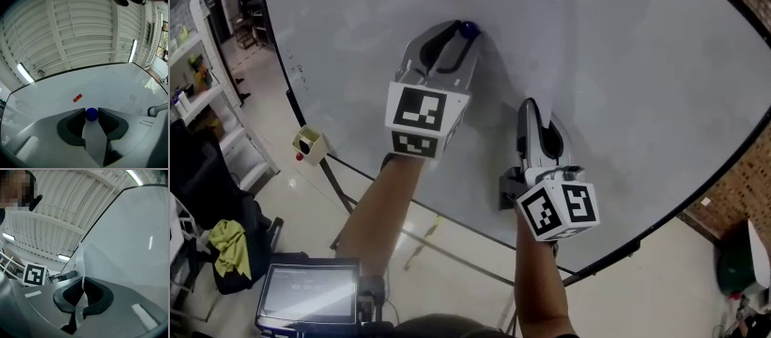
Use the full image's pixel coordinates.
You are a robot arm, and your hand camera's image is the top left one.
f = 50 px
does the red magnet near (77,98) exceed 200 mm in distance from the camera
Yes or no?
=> No.
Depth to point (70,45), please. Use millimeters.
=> The distance from the camera to point (70,45) is 1017 mm.
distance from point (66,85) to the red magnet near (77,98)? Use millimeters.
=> Between point (66,85) and the red magnet near (77,98), the distance is 65 mm.
